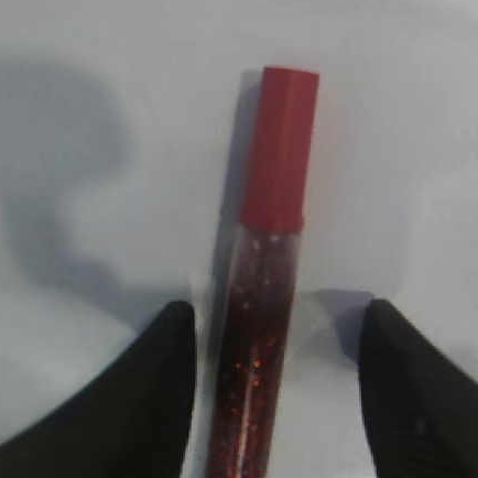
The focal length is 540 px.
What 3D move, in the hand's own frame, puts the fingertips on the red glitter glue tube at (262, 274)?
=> left: 0.3 cm, up: 1.6 cm, back: 0.1 cm
